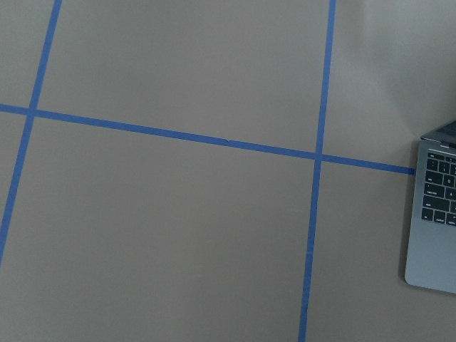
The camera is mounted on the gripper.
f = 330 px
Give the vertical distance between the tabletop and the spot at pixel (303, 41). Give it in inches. About 0.0 inches
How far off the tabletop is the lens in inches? About 18.1 inches
